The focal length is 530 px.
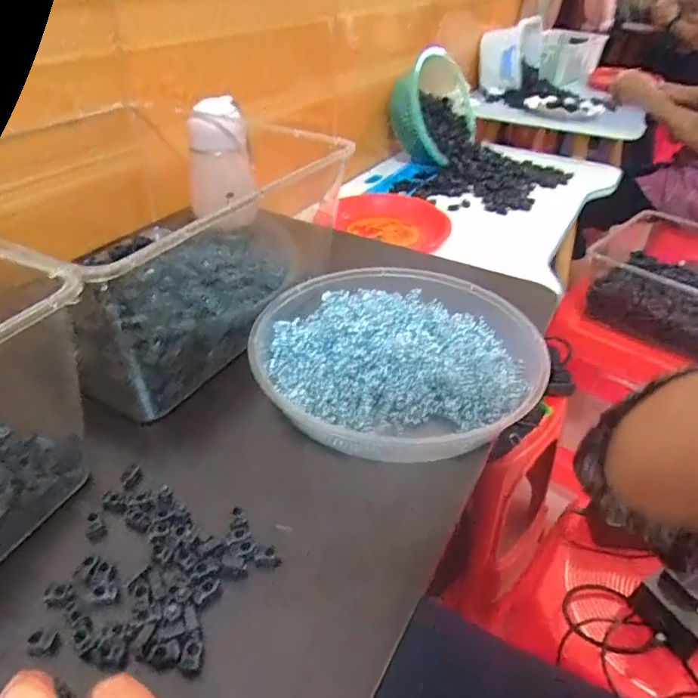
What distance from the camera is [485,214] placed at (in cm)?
102.7

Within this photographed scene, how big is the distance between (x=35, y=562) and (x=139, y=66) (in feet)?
1.936

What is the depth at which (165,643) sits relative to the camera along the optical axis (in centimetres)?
26.9

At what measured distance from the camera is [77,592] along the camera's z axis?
291 millimetres

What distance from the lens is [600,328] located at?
101.1 centimetres

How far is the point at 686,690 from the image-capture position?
51.2 cm

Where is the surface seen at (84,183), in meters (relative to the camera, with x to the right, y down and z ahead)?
(-0.306, -0.192, 0.614)

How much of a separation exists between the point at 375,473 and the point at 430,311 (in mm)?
189

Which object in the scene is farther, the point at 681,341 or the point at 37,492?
the point at 681,341

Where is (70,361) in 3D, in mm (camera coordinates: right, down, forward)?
(-208, 9, 395)

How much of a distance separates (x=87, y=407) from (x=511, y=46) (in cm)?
186.8

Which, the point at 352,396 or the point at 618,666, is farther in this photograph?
the point at 618,666

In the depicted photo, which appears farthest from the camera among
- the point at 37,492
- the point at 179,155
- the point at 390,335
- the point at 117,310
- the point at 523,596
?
the point at 523,596

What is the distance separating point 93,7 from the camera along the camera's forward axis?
52.4 centimetres

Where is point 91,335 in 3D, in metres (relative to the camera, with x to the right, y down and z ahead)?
(-0.193, -0.010, 0.398)

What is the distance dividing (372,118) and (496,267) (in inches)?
17.68

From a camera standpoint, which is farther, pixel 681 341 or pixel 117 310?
pixel 681 341

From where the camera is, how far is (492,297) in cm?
49.2

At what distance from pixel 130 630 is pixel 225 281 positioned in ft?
0.850

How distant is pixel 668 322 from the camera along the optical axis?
3.155ft

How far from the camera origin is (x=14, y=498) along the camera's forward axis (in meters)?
0.307

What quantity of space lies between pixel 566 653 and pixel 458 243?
0.768 metres

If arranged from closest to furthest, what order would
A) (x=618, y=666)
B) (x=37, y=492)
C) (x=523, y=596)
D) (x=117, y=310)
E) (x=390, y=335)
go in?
(x=37, y=492), (x=117, y=310), (x=390, y=335), (x=618, y=666), (x=523, y=596)
